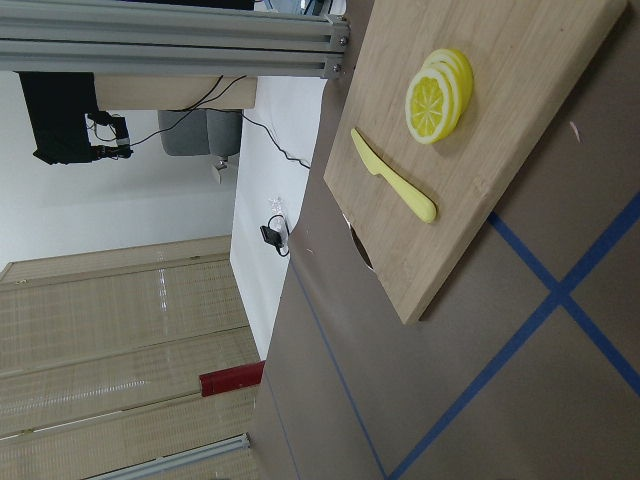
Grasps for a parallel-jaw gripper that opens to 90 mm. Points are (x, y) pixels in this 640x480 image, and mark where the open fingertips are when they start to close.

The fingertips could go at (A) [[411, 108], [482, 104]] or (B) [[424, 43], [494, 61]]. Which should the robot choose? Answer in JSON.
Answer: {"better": "A", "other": "slips"}

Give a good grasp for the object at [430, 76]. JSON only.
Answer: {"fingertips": [[440, 153], [448, 36]]}

